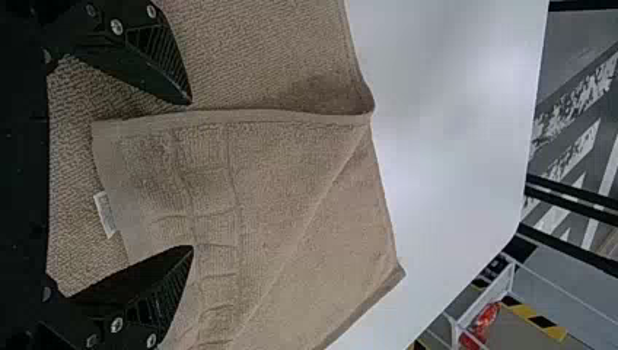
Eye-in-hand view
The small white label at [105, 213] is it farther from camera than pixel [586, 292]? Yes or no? no
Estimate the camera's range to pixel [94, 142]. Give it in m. It's roughly 0.168 m from the lens.
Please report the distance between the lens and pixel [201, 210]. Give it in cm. 21.3 cm, roughly.
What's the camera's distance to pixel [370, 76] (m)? The camera is 0.271 m from pixel [370, 76].
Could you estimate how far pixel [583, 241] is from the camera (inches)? 189.9 in.
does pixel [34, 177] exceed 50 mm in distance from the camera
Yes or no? yes
